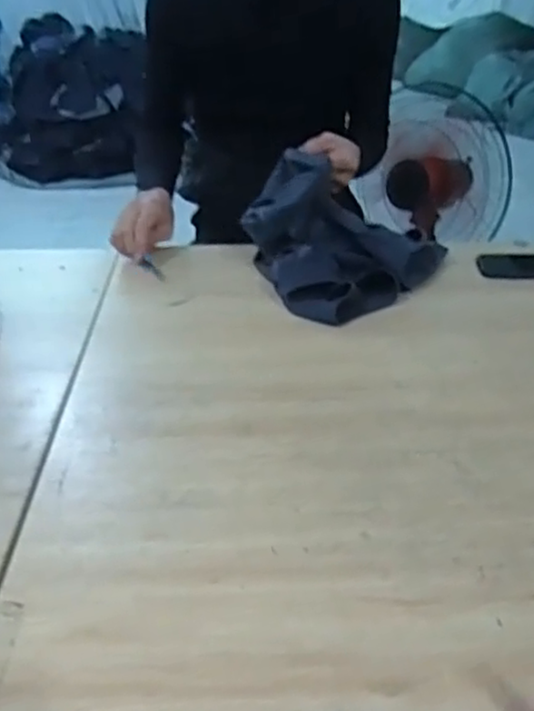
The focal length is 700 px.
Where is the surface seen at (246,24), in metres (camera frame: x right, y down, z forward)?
(-0.035, -0.587, 1.294)

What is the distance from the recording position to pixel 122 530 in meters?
0.669

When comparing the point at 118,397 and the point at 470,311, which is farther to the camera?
the point at 470,311

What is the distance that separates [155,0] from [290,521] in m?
1.002

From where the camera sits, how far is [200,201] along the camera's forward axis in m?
1.453

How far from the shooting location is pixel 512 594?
1.937 feet

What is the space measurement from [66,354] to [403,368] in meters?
0.433

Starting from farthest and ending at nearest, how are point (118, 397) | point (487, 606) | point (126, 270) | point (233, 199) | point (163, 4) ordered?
1. point (233, 199)
2. point (163, 4)
3. point (126, 270)
4. point (118, 397)
5. point (487, 606)

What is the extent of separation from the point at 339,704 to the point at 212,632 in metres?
0.122

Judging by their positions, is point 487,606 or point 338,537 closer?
point 487,606

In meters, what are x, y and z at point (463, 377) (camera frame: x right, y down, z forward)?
(0.239, 0.027, 0.846)

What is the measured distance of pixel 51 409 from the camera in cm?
82.9

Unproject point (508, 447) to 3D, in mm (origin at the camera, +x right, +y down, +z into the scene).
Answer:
(263, 100, 751)

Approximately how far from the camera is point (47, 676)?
1.745 ft

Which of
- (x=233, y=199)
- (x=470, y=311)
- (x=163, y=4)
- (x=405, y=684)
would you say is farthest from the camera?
(x=233, y=199)

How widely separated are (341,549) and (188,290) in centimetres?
54.6

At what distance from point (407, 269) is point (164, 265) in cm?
37.4

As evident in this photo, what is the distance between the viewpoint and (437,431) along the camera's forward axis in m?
0.768

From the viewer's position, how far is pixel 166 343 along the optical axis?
0.952 metres

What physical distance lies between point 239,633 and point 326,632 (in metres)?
0.072

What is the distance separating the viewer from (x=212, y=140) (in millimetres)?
1408

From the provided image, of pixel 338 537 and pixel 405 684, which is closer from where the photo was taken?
pixel 405 684

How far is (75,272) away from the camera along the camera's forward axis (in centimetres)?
111.9
